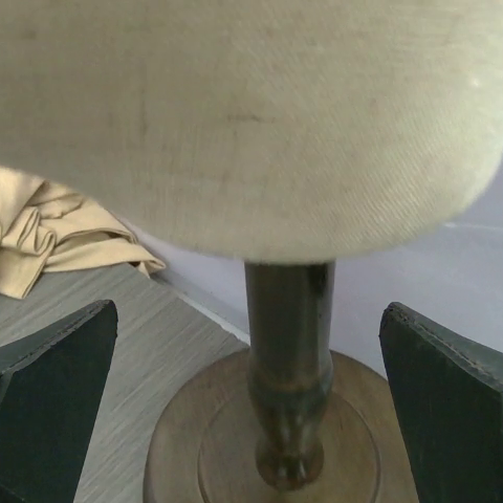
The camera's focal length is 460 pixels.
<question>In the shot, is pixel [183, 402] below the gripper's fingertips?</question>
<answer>Yes.</answer>
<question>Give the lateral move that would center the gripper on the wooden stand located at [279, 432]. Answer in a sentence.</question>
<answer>The horizontal offset in the image from the tool tip to the wooden stand located at [279, 432] is 0.5 in right.</answer>
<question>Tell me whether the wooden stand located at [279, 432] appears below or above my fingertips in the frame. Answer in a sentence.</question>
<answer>In the frame, the wooden stand located at [279, 432] is below the fingertips.</answer>
